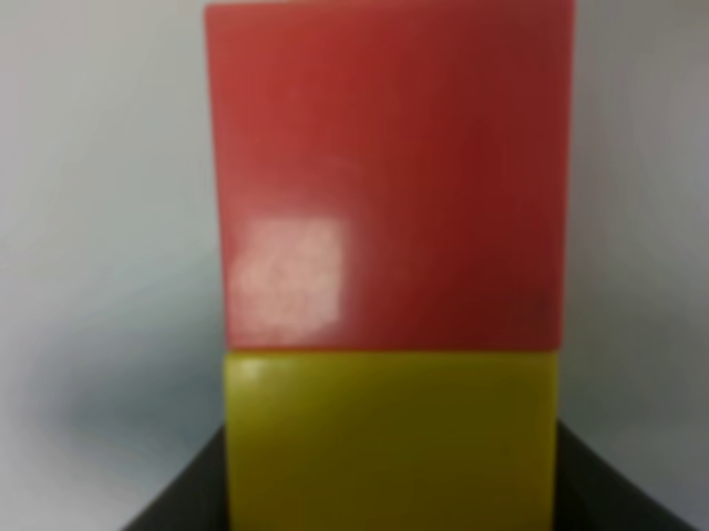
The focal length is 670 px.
Query: Along the viewing direction, how far away is the red block @ (388, 166) in cm?
Result: Approximately 8.7 cm.
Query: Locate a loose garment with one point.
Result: I don't see the loose garment anywhere in the frame.
Query: distance camera pixel (252, 240)
(in cm)
Result: It's about 9.0 cm away.
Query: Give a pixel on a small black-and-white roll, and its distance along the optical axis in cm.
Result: I'd need a view that shows the small black-and-white roll, and this one doesn't.
Query: How far is pixel (258, 60) from where the picture was taken in cm?
Result: Looks like 8.6 cm.
Query: Give a pixel on the yellow block, and its distance along the optical axis in cm.
Result: (388, 443), 9.2 cm
